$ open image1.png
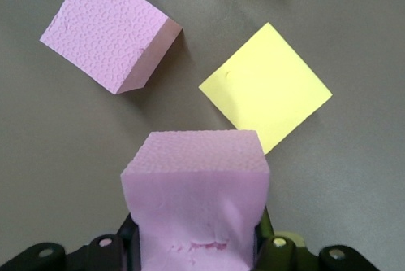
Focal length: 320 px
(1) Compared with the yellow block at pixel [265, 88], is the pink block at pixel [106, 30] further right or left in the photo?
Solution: left
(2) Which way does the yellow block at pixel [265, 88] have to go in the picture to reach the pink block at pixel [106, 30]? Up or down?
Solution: up
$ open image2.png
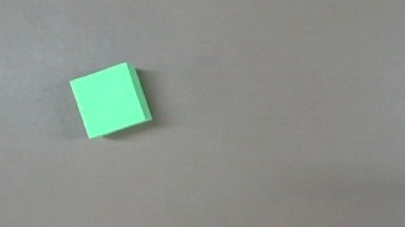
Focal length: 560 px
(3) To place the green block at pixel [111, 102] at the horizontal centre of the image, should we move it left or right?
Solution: right
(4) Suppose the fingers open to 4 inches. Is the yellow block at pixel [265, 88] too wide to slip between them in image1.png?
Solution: no
